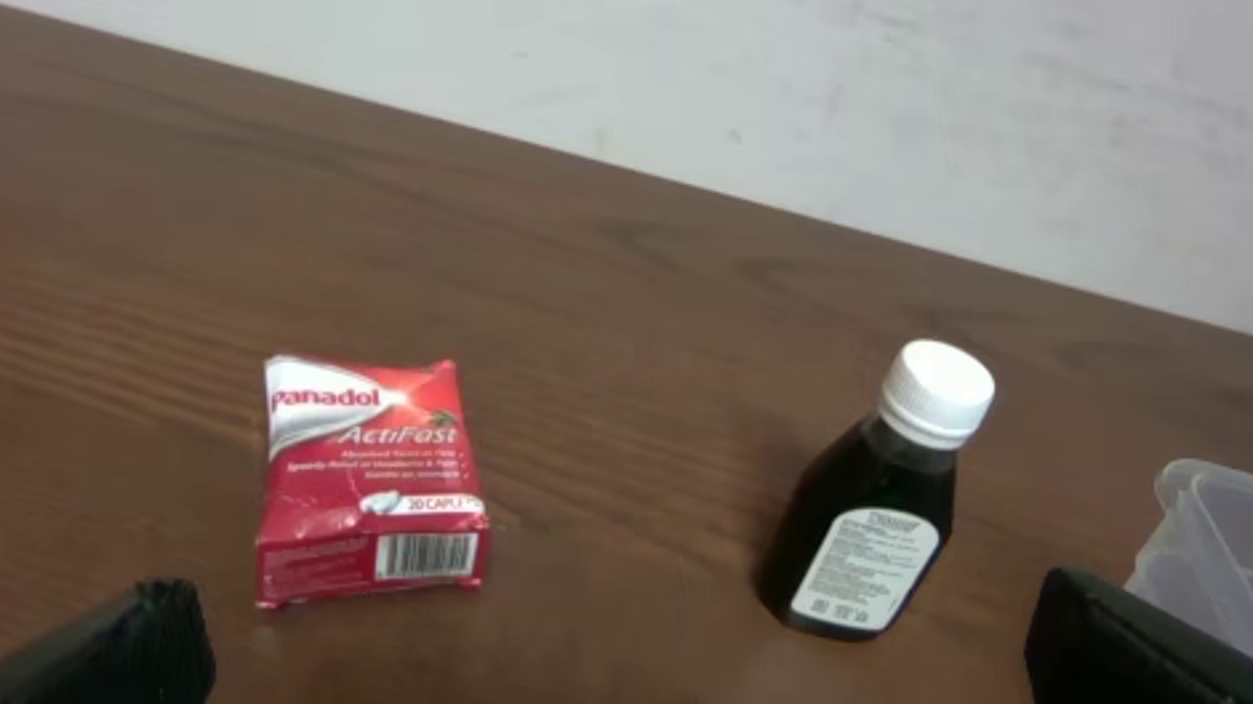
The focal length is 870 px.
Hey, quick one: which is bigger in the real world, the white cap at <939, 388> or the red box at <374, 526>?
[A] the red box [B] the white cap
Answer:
[A]
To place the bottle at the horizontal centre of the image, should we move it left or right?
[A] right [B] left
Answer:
[B]
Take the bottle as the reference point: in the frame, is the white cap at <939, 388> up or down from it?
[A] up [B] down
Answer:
[A]
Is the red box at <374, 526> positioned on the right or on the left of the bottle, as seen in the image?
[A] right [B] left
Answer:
[B]
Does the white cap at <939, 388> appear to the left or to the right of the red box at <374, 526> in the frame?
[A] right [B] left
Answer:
[A]
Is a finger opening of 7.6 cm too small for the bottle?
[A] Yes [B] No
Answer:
[B]
